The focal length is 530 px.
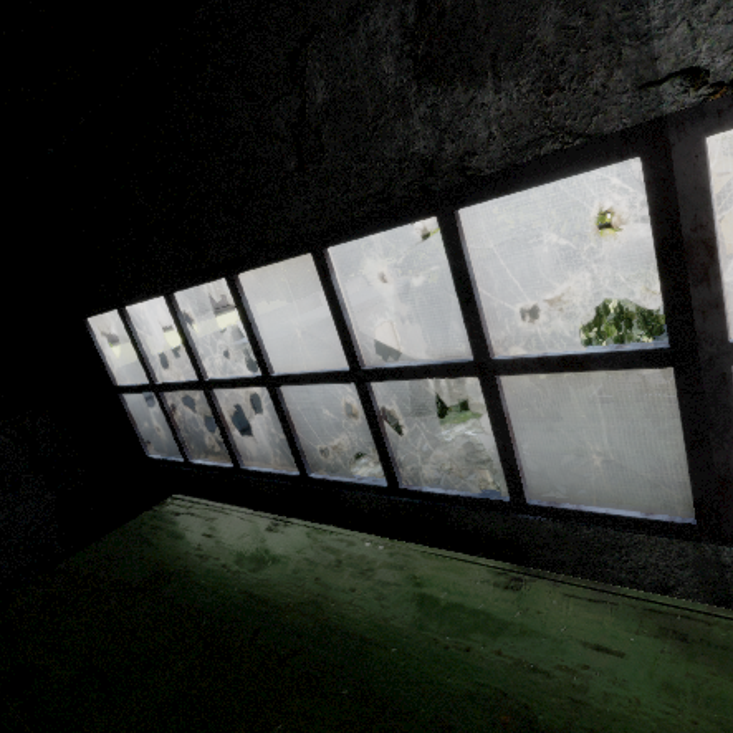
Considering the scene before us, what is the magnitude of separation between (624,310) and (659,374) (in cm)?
690

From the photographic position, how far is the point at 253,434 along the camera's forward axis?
51.3 feet

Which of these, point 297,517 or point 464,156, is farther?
point 297,517

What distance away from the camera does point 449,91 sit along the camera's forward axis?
3.14 m

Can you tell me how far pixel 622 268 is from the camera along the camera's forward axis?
2414 cm

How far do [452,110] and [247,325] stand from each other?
121 inches

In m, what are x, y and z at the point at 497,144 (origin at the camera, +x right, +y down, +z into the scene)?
(0.77, -1.29, 3.06)

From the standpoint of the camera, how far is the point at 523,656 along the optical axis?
233 centimetres

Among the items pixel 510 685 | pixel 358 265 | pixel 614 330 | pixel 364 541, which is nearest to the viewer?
pixel 510 685

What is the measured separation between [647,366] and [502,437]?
1230 millimetres

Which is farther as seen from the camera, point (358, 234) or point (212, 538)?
point (212, 538)

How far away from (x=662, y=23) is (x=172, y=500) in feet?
18.1

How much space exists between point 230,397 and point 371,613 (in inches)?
501

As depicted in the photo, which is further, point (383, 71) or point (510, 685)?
point (383, 71)

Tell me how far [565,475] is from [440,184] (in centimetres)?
740

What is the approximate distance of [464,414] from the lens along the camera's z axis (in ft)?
45.0

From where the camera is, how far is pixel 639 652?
2.14 metres

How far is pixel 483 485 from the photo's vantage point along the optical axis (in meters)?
8.89

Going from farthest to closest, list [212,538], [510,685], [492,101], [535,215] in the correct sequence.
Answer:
[535,215] → [212,538] → [492,101] → [510,685]

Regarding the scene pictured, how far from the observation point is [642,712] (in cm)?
190

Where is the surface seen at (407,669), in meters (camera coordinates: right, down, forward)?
(0.20, 1.45, 2.49)

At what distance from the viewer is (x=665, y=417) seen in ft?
31.7

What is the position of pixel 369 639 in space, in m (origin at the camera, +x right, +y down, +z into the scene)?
(0.02, 1.44, 2.77)
